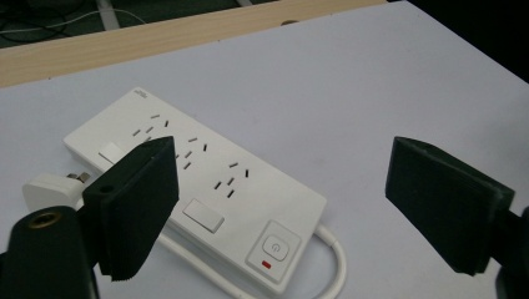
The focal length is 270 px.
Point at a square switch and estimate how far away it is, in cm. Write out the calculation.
Position in the image: (275, 247)
Edge pixels: (265, 240), (286, 254)
Apparent size = sqrt((286 - 265)**2 + (254 - 240)**2) = 25 px
Actual size ~ 1.8 cm
Distance = focal length * actual size / apparent size = 270 * 1.8 / 25 = 19.4 cm
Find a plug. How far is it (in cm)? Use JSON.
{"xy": [44, 187], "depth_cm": 18.7}
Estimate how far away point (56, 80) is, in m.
0.288
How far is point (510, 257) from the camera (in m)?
0.062
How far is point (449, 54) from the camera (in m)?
0.432
